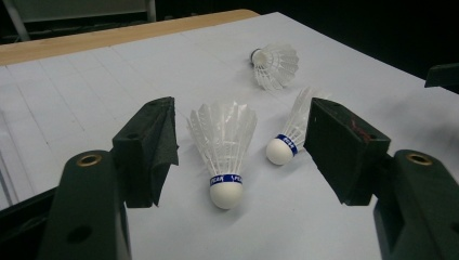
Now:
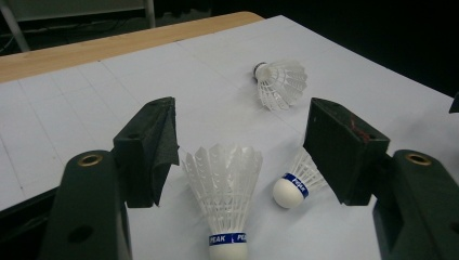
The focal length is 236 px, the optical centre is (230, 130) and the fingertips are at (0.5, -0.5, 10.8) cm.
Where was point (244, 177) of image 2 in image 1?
[240, 129]
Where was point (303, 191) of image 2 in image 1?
[292, 148]
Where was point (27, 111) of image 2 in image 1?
[48, 84]
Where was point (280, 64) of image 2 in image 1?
[275, 48]
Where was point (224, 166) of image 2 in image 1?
[224, 120]
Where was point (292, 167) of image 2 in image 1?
[283, 129]
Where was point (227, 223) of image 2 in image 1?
[225, 167]
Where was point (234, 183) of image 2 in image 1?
[232, 134]
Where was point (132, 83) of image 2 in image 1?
[140, 65]
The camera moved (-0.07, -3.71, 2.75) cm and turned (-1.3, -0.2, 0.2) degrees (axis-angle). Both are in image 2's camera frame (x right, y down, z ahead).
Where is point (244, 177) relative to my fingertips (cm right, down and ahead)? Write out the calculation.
Match in image 1: (240, 129)
Lens distortion: small
Corrected for the turn = (240, 129) rotated by (1.3, 0.2, -0.2) degrees = (241, 124)
Disparity in y = 124 - 177 = -53 px
Pixels from centre = 124 - 130 = -6 px
Depth = (focal length * move down - pixels from centre * move ahead) / disparity = (236 * (-3.71) - (-6) * 2.75) / (-53) = (-875.56 - (-16.5)) / (-53) = -859.06 / (-53) = 16.2 cm
Right of the camera = (x - centre x) * depth / focal length = (244 - 230) * 16.2 / 236 = 1.0 cm
Down from the camera = (y - centre y) * depth / focal length = (177 - 130) * 16.2 / 236 = 3.2 cm
From the fingertips = (right, down, depth) - fingertips = (1.0, 3.2, 16.2) - (0.5, -0.5, 10.8) = (0.5, 3.7, 5.4) cm
Is that point where the fingertips would close? no
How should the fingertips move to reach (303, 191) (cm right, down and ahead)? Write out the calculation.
Match in image 1: (292, 148)
Lens distortion: small
Corrected for the turn = (292, 148) rotated by (1.3, 0.2, -0.2) degrees = (293, 142)
Disparity in y = 142 - 191 = -49 px
Pixels from centre = 142 - 130 = 12 px
Depth = (focal length * move down - pixels from centre * move ahead) / disparity = (236 * (-3.71) - 12 * 2.75) / (-49) = (-875.56 - 33) / (-49) = -908.56 / (-49) = 18.5 cm
Right of the camera = (x - centre x) * depth / focal length = (303 - 230) * 18.5 / 236 = 5.7 cm
Down from the camera = (y - centre y) * depth / focal length = (191 - 130) * 18.5 / 236 = 4.8 cm
From the fingertips = (right, down, depth) - fingertips = (5.7, 4.8, 18.5) - (0.5, -0.5, 10.8) = (5.2, 5.3, 7.7) cm
Is that point where the fingertips would close? no
